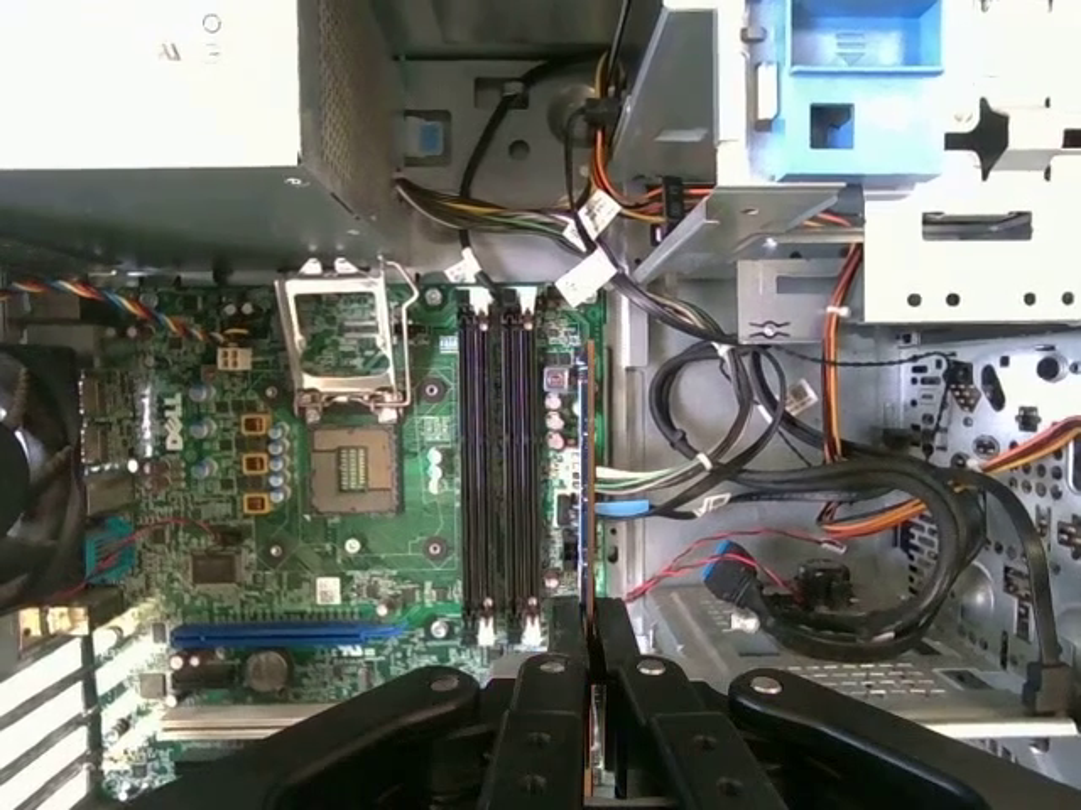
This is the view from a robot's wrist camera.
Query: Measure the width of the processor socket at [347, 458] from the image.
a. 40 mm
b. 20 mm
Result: a
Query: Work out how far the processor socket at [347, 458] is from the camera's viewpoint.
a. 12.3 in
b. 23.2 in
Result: a
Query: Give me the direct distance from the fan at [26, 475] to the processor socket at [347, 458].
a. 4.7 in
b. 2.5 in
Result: a
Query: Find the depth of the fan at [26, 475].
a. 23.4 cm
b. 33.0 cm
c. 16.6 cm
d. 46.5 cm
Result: a
